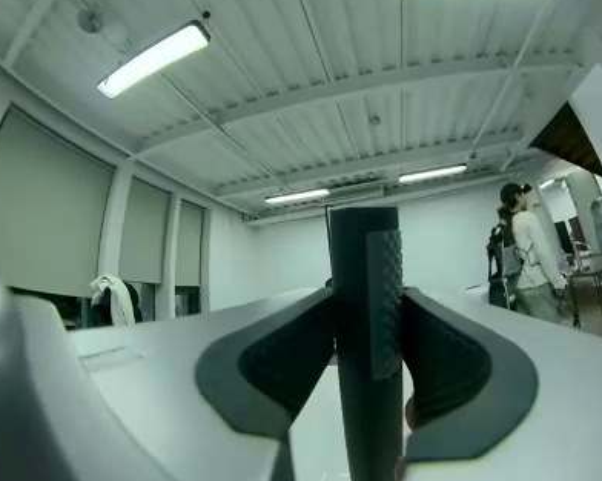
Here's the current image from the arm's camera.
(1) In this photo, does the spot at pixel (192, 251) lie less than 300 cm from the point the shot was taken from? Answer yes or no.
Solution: No.
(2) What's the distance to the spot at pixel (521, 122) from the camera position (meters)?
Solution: About 2.242 m.
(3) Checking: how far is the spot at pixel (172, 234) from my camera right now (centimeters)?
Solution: The spot at pixel (172, 234) sits about 382.6 cm away.
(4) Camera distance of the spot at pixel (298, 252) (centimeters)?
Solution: The camera is 548.0 cm from the spot at pixel (298, 252).
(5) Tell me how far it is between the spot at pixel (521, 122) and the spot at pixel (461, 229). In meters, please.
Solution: My estimate is 2.496 m.
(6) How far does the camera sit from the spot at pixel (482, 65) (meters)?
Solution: Roughly 1.336 m from the viewpoint.
